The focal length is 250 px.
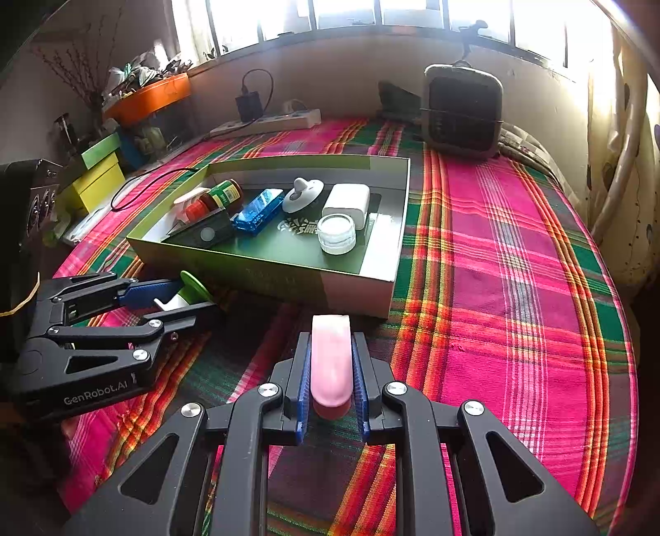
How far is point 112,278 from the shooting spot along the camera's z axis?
13.9cm

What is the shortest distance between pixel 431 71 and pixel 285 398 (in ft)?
1.258

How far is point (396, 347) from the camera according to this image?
13.3cm

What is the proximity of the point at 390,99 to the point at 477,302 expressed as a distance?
0.463 m

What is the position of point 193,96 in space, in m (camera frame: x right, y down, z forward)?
(-0.387, -0.518, 0.514)

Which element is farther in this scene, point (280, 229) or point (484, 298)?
point (280, 229)

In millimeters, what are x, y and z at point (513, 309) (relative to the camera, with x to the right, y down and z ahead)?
(123, 21, 136)

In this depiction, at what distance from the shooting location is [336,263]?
0.585ft

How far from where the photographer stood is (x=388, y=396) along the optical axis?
0.243 ft

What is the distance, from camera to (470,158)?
29.2 cm

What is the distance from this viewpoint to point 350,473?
0.302 feet

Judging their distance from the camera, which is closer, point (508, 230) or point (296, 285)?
point (296, 285)

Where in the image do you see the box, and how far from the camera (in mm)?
(268, 280), 152 mm

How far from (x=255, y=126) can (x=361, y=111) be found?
0.231 metres

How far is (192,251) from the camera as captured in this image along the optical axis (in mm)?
156

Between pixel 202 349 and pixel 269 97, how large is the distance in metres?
0.590

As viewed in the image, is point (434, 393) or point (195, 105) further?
point (195, 105)

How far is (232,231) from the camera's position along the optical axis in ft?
0.692
